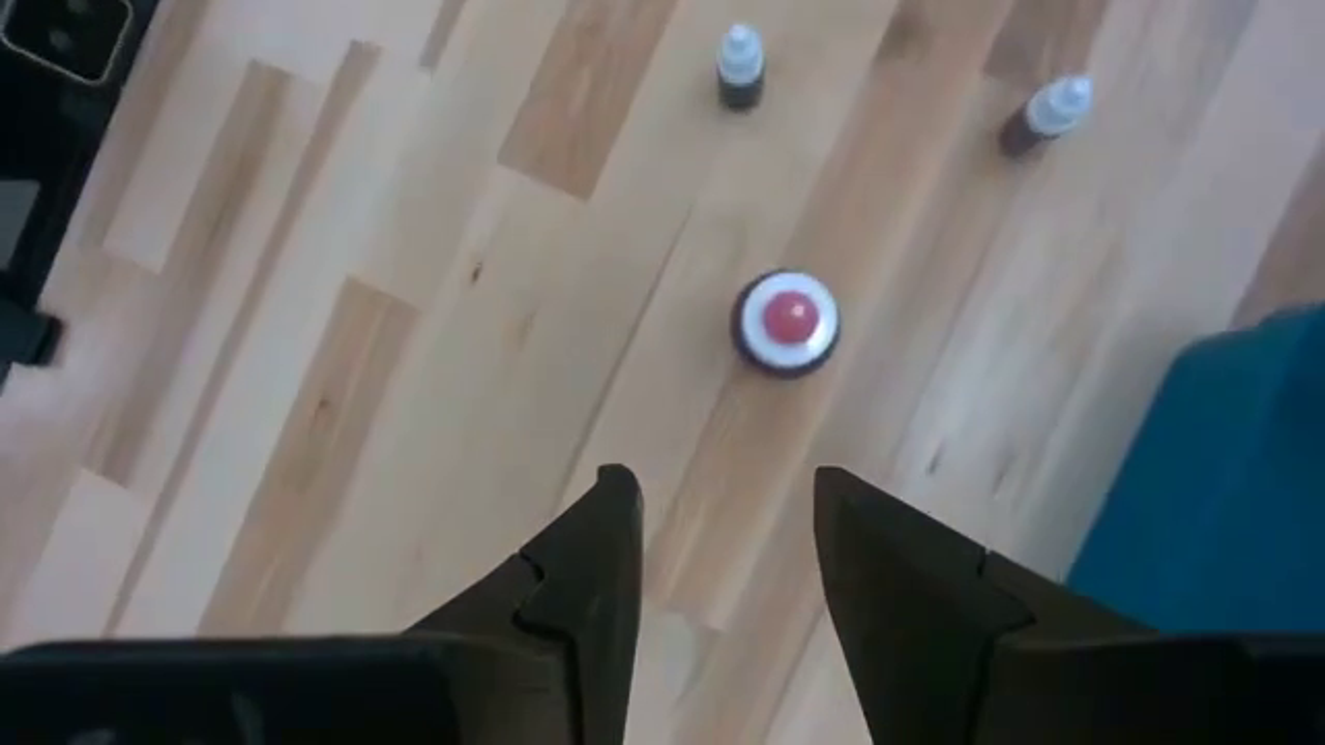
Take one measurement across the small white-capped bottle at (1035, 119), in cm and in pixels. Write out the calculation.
Physical size ≈ 4.2 cm
Edge pixels: (998, 139), (1092, 90)
Apparent size = √((1092 − 998)² + (139 − 90)²) = 106 px
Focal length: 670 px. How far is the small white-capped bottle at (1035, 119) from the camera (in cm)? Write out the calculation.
Depth = focal length × physical size ÷ apparent size = 670 × 4.2 ÷ 106 = 26.5 cm
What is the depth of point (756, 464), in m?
0.288
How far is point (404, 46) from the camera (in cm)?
30.5
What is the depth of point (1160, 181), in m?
0.274
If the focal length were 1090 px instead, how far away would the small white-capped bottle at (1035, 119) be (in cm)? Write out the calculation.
Depth = focal length × physical size ÷ apparent size = 1090 × 4.2 ÷ 106 = 43.2 cm
